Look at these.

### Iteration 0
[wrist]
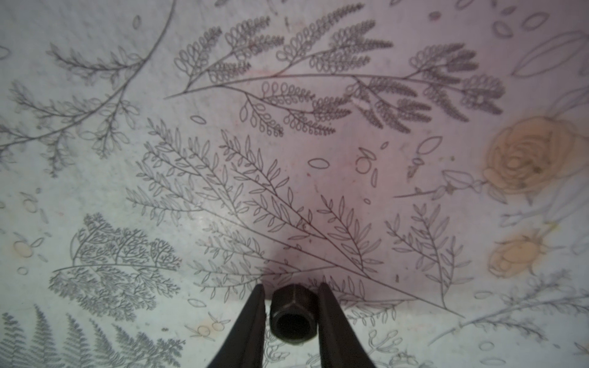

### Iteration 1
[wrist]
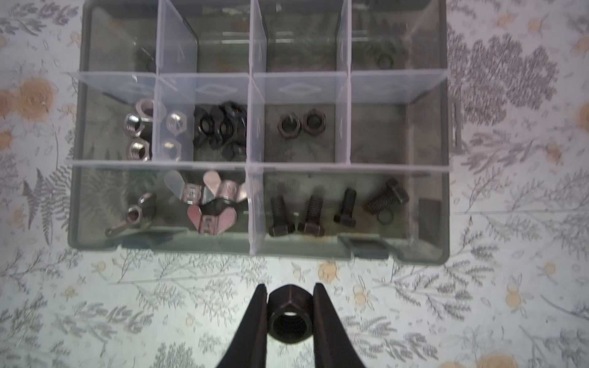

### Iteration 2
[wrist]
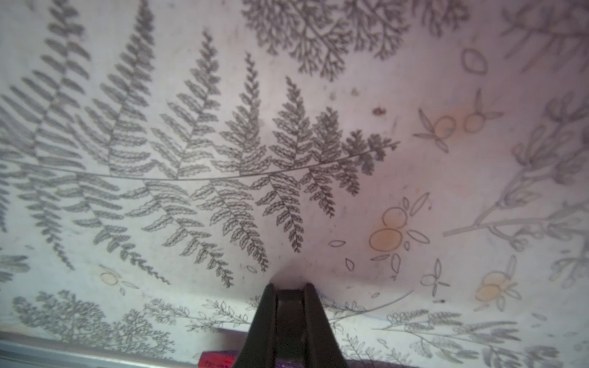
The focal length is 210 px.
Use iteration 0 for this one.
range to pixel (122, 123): 79 mm
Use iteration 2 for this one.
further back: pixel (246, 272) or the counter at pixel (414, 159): Pixel (246, 272)
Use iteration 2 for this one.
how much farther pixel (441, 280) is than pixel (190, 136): 22 mm
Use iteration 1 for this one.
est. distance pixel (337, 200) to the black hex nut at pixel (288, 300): 135 mm
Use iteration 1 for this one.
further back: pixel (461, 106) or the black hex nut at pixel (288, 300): Pixel (461, 106)
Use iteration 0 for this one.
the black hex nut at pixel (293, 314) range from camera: 93 mm
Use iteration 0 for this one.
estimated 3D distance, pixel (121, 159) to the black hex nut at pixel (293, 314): 95 mm
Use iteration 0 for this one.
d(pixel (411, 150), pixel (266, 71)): 58 mm
